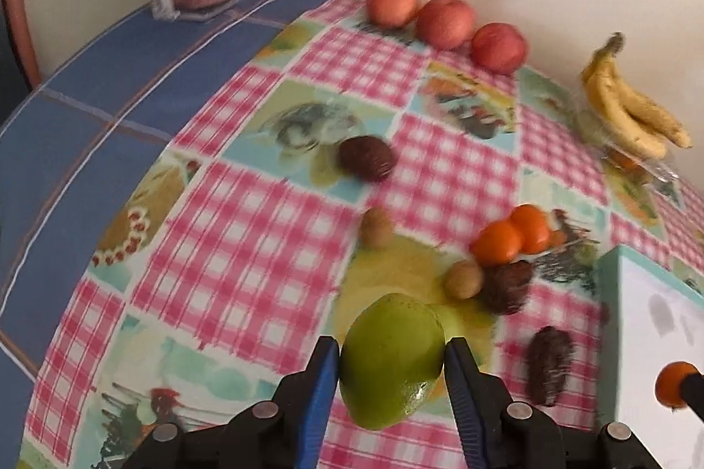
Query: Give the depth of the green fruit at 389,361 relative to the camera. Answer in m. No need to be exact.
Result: 0.11 m
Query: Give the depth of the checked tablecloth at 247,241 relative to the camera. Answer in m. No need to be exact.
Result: 0.21 m
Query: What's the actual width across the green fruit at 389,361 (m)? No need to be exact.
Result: 0.03 m
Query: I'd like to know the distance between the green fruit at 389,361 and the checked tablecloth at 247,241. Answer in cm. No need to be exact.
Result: 15 cm
